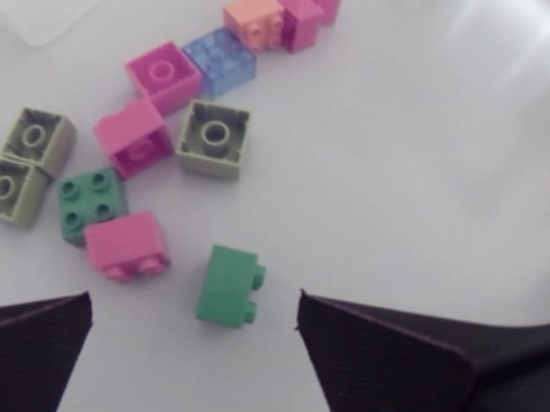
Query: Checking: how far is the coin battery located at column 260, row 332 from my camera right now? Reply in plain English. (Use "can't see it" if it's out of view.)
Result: can't see it
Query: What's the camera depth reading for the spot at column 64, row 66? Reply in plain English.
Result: Depth: 20 cm.
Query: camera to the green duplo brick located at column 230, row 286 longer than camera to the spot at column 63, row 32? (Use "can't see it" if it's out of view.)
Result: Nope
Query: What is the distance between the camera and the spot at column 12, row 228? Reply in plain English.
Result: Depth: 16 cm.
